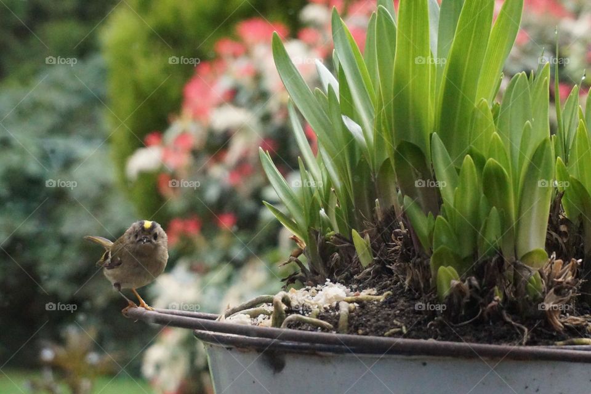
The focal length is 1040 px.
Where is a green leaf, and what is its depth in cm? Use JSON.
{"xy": [354, 75], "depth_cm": 87.9}
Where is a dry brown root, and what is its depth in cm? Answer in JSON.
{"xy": [306, 321], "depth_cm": 77.8}
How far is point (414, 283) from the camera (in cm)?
80.2
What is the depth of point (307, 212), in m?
0.906
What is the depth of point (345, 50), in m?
0.881
